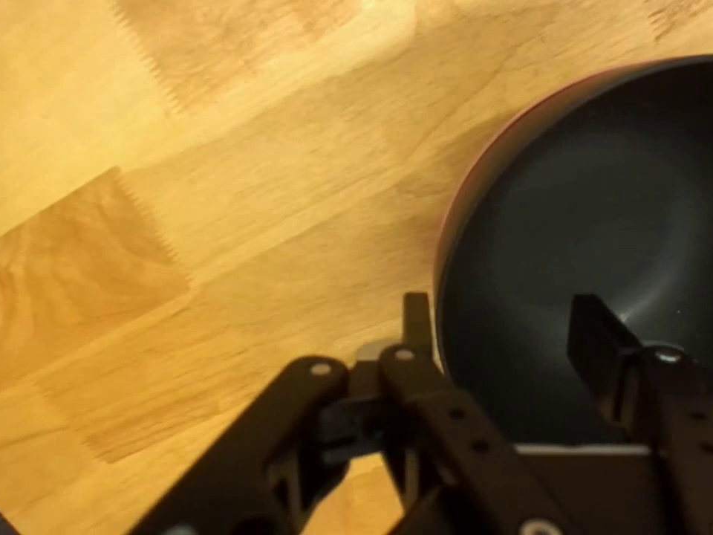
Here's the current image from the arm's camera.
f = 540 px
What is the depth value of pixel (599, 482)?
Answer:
Roughly 3.4 in
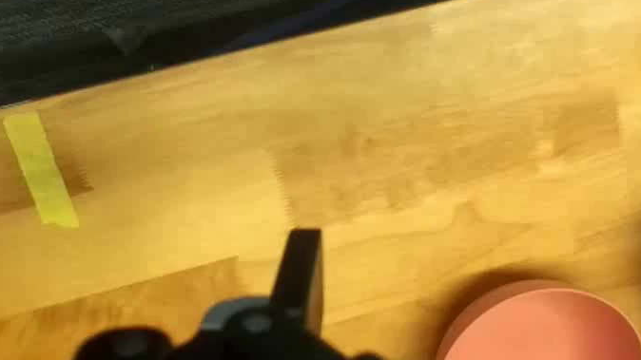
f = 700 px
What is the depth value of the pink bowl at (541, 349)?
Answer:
Roughly 23.0 in
